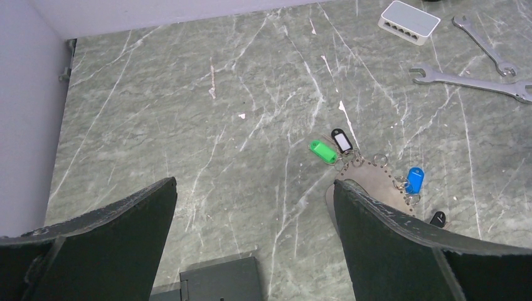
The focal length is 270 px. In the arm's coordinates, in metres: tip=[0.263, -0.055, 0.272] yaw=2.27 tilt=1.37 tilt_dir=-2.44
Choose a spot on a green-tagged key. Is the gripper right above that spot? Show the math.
Green-tagged key: pixel (325, 153)
Going straight down, the gripper lands at: (262, 251)
Error right in the image ≈ 0.099 m
Error up in the image ≈ 0.151 m
Image right, in the arm's axes = (cos(yaw), sin(yaw)) = (cos(2.27), sin(2.27)) = (-0.644, 0.765)
Image up, in the arm's axes = (-sin(yaw), cos(yaw)) = (-0.765, -0.644)
Move = error right * image right + error up * image up = 0.099 * (-0.644, 0.765) + 0.151 * (-0.765, -0.644) = (-0.179, -0.022) m
New position = tip + move = (0.263, -0.055) + (-0.179, -0.022) = (0.084, -0.077) m
Distance to move = sqrt((-0.179)^2 + (-0.022)^2) = 0.180 m
Lined up (within 0.02 m)? 0.180 >= 0.02, so no
